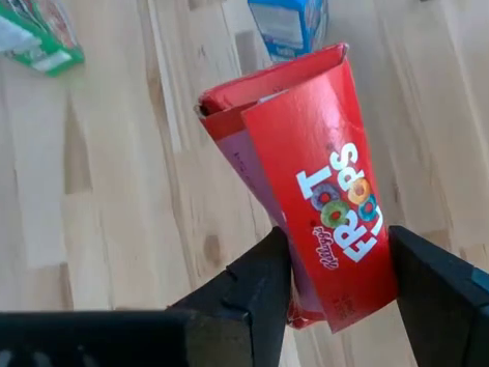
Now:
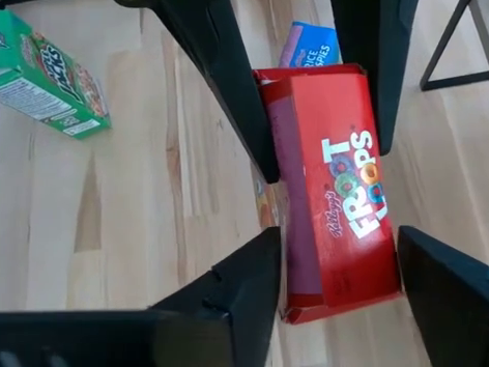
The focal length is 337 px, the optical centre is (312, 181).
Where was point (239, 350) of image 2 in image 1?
on the gripper
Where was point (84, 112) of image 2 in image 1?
[50, 43]
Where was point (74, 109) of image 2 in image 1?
[38, 39]
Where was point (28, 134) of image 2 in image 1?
out of view
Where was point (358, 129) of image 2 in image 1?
moved
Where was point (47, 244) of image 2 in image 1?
[36, 188]
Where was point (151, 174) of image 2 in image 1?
[134, 110]
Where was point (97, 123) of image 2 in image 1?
[69, 57]
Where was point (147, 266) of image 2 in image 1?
[141, 205]
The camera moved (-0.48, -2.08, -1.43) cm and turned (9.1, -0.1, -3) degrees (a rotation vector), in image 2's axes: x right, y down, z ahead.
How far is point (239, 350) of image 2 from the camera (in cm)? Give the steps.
In image 1: it moves with the camera, so can't triangulate
Depth ~ 6.5 cm
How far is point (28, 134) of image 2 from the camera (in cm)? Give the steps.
In image 1: out of view, so can't triangulate
Depth ~ 40.7 cm
